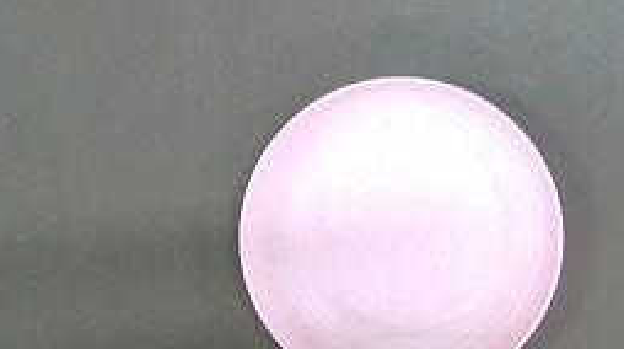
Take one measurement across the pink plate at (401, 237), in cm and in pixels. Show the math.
True size ≈ 19.6 cm
Edge pixels: (239, 238), (563, 238)
Size in the image = 563 - 239 = 324 px
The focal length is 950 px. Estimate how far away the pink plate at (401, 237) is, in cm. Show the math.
Distance = focal length · true size / size in the image = 950 · 19.6 / 324 = 57.5 cm
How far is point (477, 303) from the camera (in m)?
0.59
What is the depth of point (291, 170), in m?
0.58
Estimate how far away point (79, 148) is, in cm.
59.4
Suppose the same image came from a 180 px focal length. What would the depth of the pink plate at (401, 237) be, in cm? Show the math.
Distance = focal length · true size / size in the image = 180 · 19.6 / 324 = 10.9 cm
